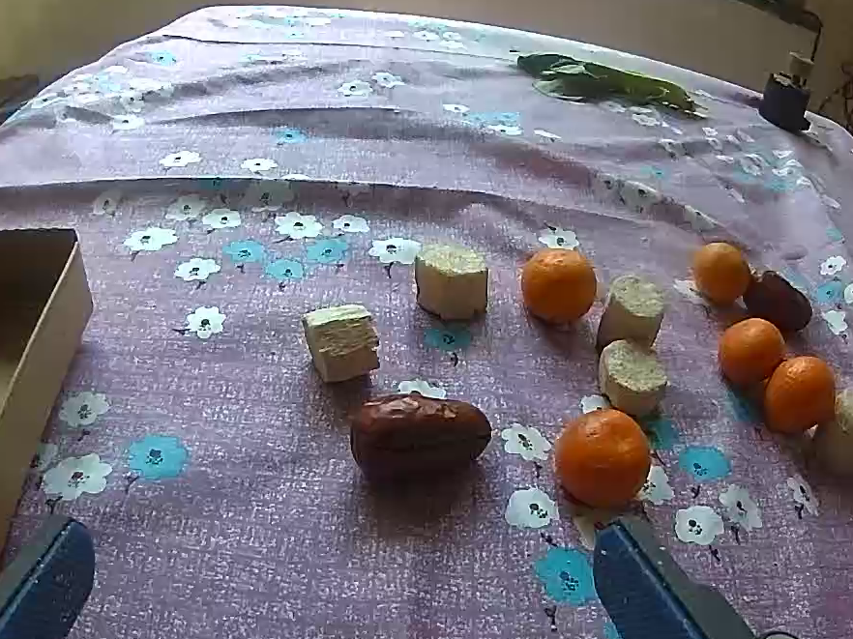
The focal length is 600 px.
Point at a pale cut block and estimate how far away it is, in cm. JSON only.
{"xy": [451, 276], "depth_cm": 25.0}
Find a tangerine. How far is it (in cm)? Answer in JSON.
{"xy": [601, 451], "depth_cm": 18.1}
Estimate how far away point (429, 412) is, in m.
0.189
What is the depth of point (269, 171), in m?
0.357
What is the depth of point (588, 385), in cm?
23.5
